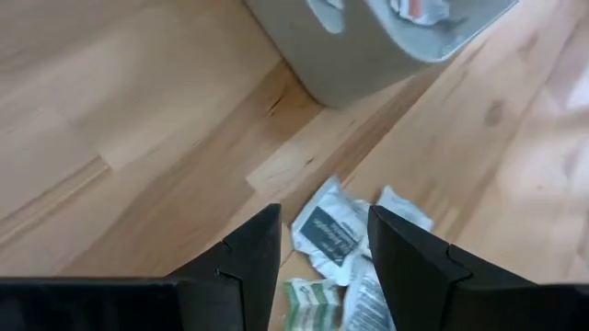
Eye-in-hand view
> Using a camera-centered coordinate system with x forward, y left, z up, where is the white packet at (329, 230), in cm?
(18.2, -2.0, -3.8)
